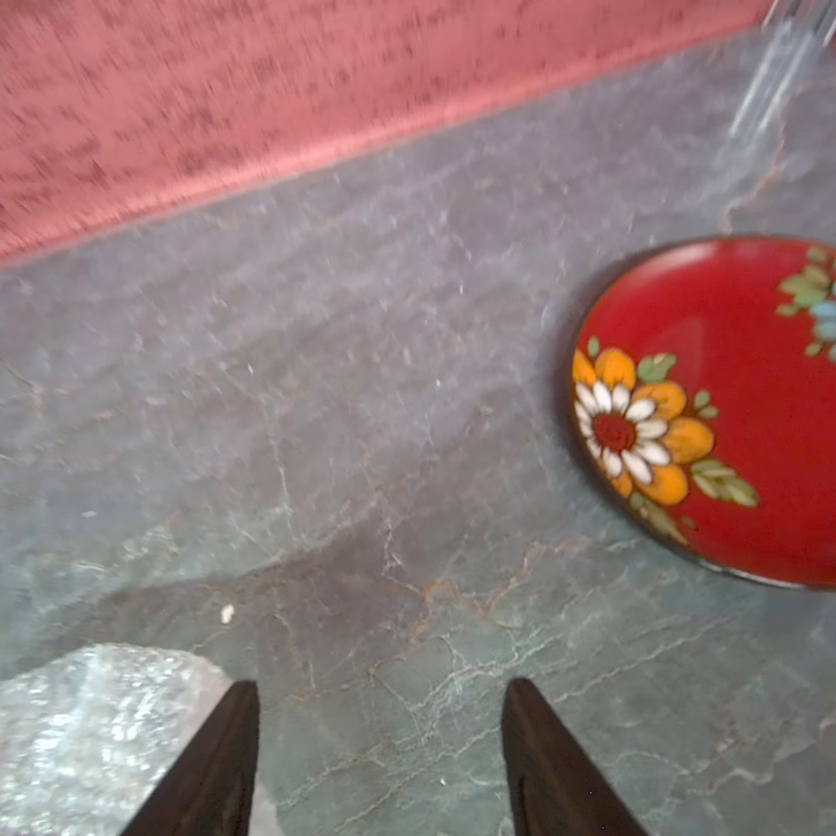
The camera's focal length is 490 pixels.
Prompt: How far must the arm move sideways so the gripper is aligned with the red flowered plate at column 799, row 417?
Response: Right by 0.185 metres

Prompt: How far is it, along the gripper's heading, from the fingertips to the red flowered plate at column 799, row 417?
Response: 0.133 metres

